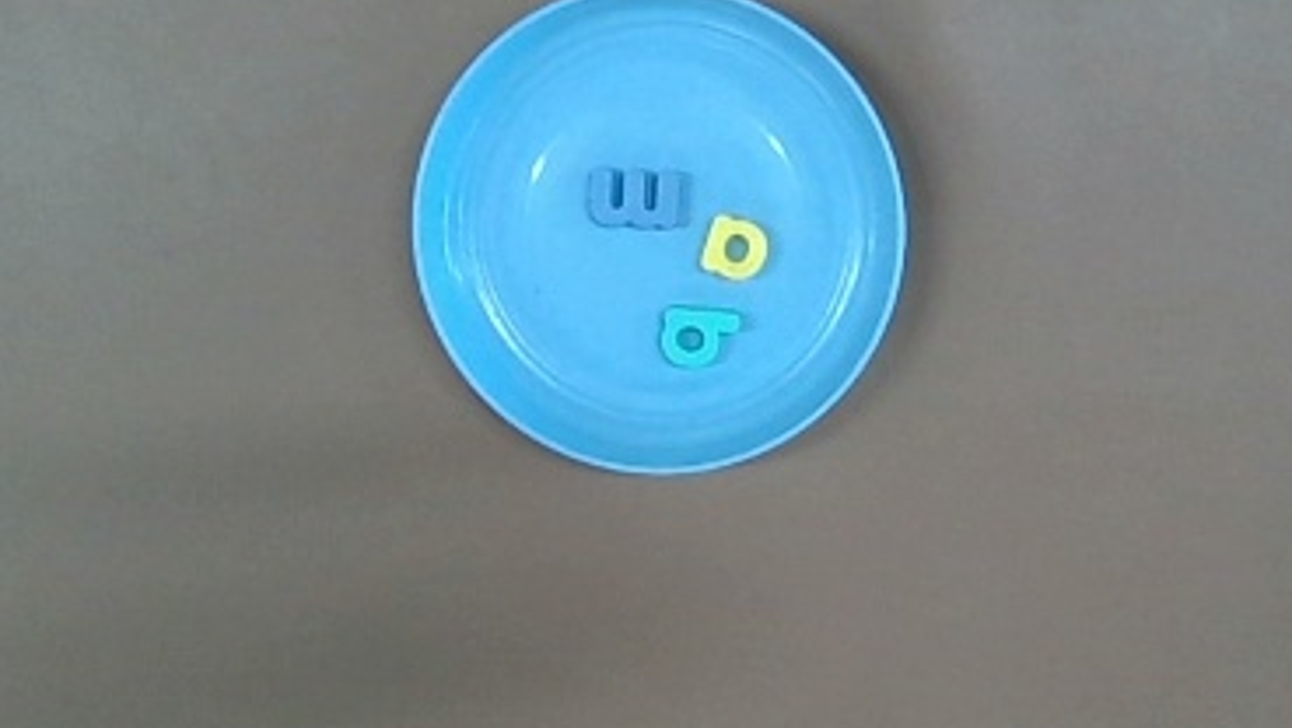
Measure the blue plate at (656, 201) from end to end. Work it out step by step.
Real size ≈ 19.7 cm
Endpoints: (483, 52), (832, 401)
Size in pixels = sqrt((832 - 483)^2 + (401 - 52)^2) = 494 px
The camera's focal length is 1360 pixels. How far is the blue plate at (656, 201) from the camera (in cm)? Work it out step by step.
Depth = focal length * real size / size in pixels = 1360 * 19.7 / 494 = 54.2 cm
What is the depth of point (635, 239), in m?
0.562
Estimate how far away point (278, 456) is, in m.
0.579
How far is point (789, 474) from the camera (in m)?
0.578
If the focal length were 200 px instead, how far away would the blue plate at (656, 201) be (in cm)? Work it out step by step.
Depth = focal length * real size / size in pixels = 200 * 19.7 / 494 = 8.0 cm
